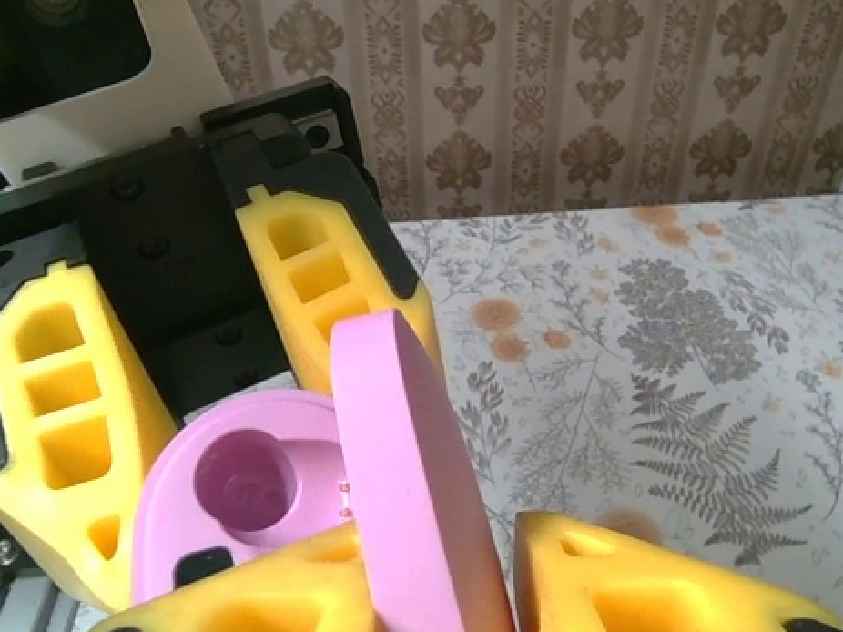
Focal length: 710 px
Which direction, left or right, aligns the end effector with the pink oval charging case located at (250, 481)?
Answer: left
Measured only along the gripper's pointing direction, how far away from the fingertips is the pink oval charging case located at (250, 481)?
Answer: 1.9 centimetres
